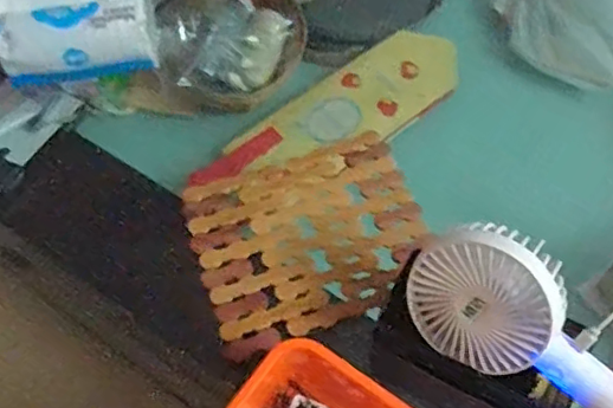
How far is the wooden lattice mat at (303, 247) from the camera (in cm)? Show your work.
Endpoints: (200, 278), (419, 208)
True span ≈ 19.3 cm
Span in the image = √((419 − 200)² + (278 − 208)²) = 230 px
Focal length ≈ 660 px
Depth = focal length × true span / span in the image = 660 × 19.3 / 230 = 55.4 cm
